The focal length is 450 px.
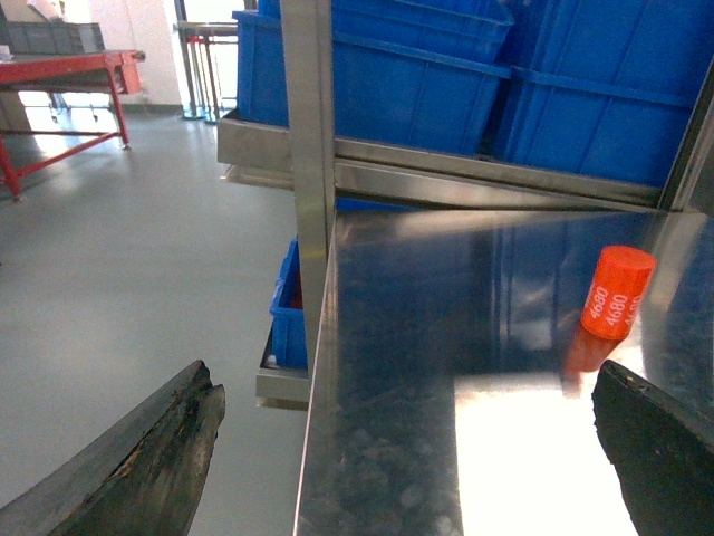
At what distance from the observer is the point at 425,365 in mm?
406

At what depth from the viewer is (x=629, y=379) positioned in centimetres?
9.1

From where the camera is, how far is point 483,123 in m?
0.80

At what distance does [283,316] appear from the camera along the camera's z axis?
0.96 metres

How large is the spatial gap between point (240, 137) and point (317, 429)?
0.52 metres

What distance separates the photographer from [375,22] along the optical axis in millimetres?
720

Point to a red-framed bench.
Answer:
(78,69)

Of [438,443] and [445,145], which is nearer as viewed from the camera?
[438,443]

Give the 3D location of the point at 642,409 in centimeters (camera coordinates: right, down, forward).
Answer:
(5.3, 2.5, 8.5)

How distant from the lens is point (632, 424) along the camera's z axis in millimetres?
88

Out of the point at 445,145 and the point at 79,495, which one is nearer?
the point at 79,495

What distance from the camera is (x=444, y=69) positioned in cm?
75.3

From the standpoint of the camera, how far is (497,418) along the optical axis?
0.35 meters

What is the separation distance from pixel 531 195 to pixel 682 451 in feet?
2.36

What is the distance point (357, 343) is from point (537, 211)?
44.7 centimetres

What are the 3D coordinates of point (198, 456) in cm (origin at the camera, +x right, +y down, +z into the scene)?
(-3.4, 3.6, 9.0)

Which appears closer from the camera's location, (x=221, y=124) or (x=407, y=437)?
(x=407, y=437)

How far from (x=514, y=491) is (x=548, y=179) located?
599mm
